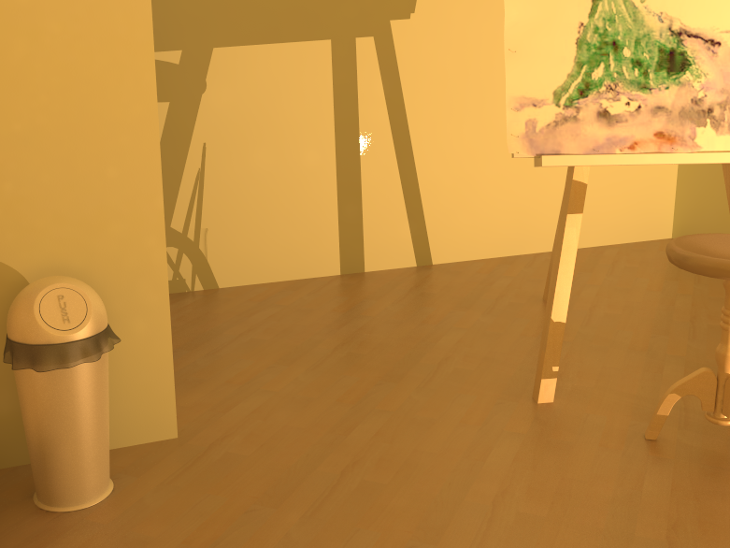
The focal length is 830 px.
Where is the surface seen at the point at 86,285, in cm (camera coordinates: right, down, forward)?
(-64, 3, 191)

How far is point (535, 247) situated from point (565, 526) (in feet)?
8.44

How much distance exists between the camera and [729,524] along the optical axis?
1.87 meters

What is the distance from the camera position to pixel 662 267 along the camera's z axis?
4019mm

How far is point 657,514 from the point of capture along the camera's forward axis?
191 centimetres

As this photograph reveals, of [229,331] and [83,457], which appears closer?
[83,457]

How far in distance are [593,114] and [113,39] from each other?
1.34m

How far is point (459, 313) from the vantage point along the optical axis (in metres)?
3.34

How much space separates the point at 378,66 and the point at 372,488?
224 cm

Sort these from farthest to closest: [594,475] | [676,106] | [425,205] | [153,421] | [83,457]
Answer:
[425,205] → [676,106] → [153,421] → [594,475] → [83,457]

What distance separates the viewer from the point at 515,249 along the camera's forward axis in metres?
4.26

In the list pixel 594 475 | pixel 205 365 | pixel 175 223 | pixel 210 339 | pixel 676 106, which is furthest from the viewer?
pixel 175 223

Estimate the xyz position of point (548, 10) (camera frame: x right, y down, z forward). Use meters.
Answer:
(0.53, -0.76, 2.37)

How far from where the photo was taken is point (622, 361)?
2833mm

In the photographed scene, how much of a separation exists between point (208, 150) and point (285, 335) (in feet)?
3.11

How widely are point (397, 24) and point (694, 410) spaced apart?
215 centimetres

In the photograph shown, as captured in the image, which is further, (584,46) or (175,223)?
(175,223)

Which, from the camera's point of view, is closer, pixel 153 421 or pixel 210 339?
pixel 153 421

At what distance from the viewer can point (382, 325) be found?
320 centimetres

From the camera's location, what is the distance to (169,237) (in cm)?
357

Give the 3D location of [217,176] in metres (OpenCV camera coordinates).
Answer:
(-0.64, -0.42, 3.58)

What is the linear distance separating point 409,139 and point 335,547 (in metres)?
2.43

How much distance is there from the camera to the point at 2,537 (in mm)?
1846
